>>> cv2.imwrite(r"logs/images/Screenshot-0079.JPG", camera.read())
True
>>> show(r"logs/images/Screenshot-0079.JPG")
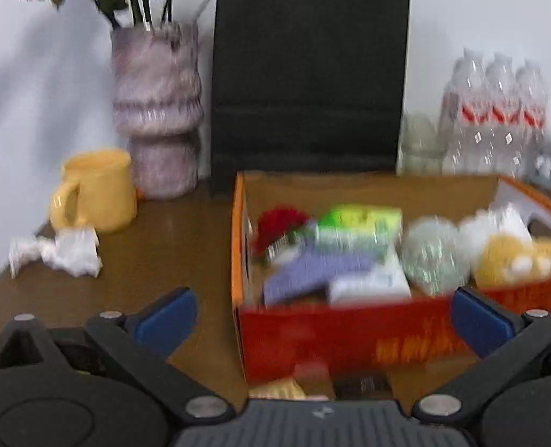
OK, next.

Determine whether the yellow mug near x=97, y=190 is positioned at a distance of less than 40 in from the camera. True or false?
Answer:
True.
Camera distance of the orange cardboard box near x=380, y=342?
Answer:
9.8 in.
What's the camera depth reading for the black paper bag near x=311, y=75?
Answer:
19.1 in.
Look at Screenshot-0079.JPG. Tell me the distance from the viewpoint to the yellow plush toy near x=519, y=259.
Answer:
11.6 in.
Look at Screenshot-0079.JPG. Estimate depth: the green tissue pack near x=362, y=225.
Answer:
12.6 in.
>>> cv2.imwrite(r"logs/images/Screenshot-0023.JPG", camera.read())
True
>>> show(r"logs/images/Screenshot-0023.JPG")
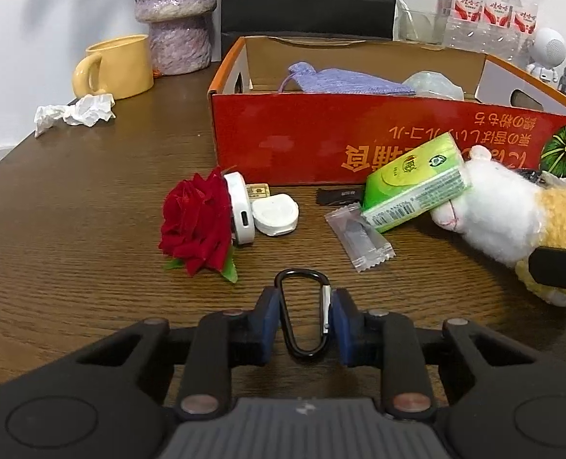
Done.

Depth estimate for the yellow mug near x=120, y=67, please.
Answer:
16.2 in.
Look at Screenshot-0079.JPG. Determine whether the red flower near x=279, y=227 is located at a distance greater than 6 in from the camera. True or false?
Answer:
True.
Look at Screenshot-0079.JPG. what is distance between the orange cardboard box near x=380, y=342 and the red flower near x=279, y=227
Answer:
6.3 in.
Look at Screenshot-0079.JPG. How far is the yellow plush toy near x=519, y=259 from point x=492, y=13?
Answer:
18.9 in.
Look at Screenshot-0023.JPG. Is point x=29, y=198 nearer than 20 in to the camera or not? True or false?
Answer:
True.
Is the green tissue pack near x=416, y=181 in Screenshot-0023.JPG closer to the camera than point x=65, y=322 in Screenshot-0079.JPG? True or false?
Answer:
True.
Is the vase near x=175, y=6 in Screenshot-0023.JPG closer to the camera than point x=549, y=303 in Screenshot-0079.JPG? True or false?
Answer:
False.
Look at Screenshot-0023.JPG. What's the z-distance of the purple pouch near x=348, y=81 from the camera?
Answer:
11.5 in.
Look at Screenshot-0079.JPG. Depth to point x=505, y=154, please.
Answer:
23.8 in.
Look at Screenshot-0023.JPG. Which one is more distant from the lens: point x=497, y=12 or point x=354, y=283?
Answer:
Point x=497, y=12.
